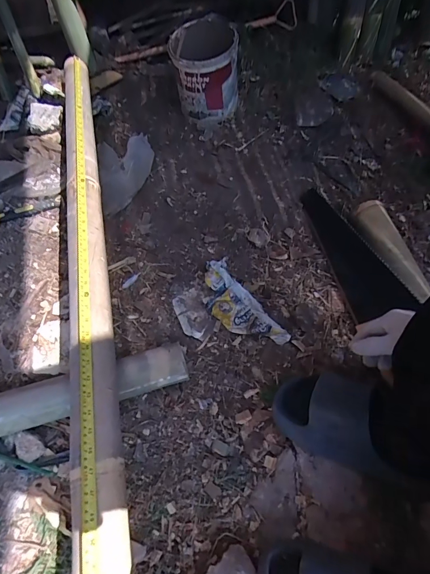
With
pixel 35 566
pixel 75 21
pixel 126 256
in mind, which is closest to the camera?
pixel 35 566

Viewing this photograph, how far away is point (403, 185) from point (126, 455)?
0.886 metres

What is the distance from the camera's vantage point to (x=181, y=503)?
1.851ft

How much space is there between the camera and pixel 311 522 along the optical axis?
1.759 feet

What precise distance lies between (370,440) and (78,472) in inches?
16.11

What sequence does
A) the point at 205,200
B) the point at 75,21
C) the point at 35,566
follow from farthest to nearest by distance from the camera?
the point at 75,21, the point at 205,200, the point at 35,566

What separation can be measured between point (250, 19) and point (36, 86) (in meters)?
0.820

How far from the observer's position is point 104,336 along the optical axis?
58.8 centimetres

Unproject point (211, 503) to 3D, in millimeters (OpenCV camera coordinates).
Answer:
(-5, 338, 556)

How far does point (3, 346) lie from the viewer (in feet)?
2.311

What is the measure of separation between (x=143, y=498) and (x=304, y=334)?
1.331 ft

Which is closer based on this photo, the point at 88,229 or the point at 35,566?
the point at 35,566

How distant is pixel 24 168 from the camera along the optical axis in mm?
1001

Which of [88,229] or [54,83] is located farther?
[54,83]

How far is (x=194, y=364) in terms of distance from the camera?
0.688m

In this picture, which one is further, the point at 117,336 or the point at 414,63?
the point at 414,63

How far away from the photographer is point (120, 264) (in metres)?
0.813

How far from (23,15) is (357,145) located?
131.2 cm

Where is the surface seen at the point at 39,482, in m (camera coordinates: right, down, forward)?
(-0.284, 0.317, 0.578)

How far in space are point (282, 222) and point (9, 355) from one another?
2.170 ft

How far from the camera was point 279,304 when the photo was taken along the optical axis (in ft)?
2.495

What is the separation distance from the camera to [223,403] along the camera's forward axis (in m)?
0.645

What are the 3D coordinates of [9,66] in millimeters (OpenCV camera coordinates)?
(-678, -730, 1176)
